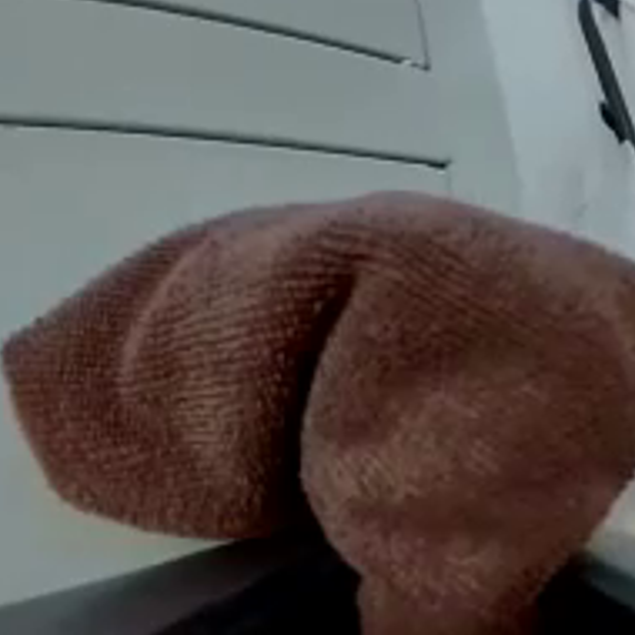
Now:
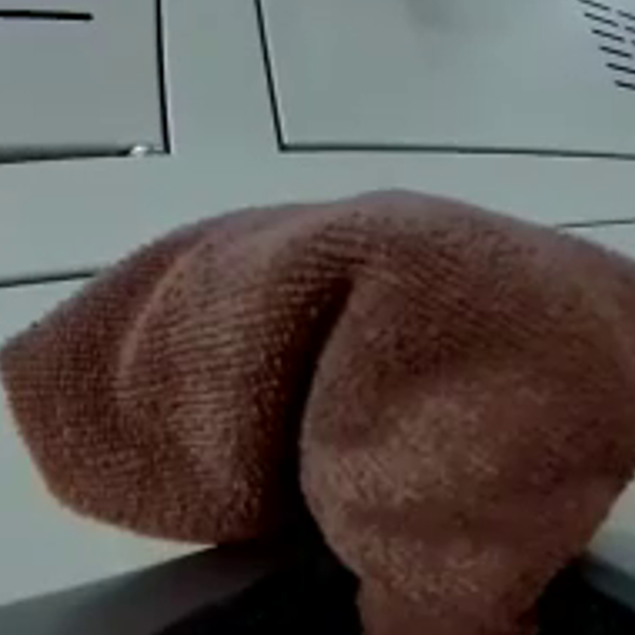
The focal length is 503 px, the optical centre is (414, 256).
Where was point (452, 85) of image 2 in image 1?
out of view
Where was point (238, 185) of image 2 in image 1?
out of view
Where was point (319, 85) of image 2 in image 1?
out of view
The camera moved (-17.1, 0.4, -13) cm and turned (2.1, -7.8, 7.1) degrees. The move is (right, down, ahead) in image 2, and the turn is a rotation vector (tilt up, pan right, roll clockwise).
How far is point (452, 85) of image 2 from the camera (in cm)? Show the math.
Match in image 1: out of view, so can't triangulate
Depth by eye: about 18.0 cm
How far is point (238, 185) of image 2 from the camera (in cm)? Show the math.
Match in image 1: out of view, so can't triangulate
Depth by eye: about 12.9 cm
